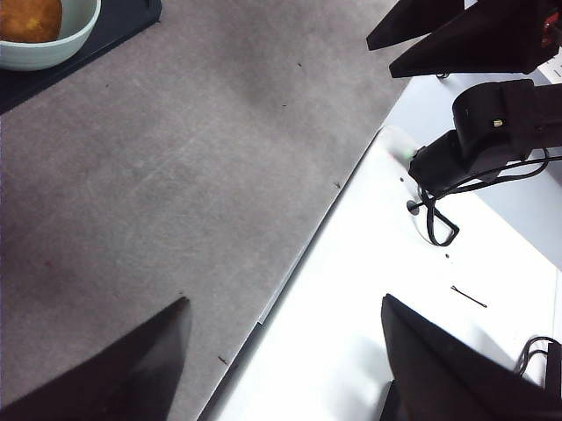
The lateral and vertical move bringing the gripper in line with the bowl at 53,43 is 16.7 cm to the left and 8.3 cm up.
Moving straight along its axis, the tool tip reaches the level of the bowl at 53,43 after 20.3 cm.
